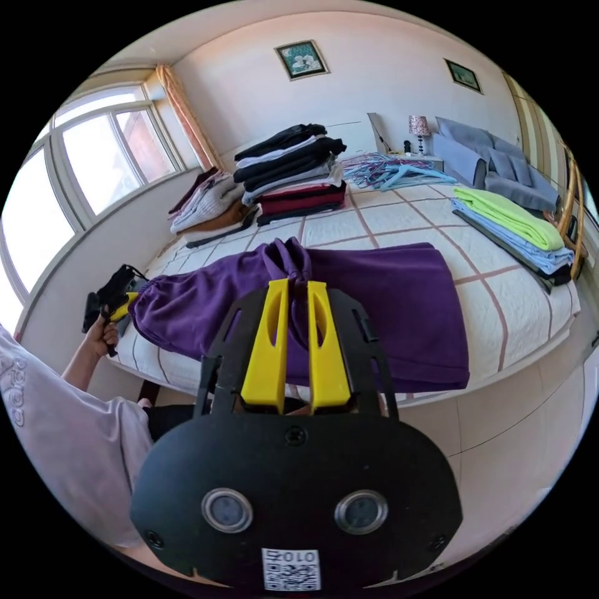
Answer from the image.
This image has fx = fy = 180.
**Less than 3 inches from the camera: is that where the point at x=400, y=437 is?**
Yes.

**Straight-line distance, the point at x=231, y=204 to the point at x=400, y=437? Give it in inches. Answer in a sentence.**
The segment joining the point at x=231, y=204 and the point at x=400, y=437 has a length of 31.4 inches.

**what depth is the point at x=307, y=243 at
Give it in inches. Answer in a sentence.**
Looking through the camera, the point at x=307, y=243 is about 17.1 inches away.

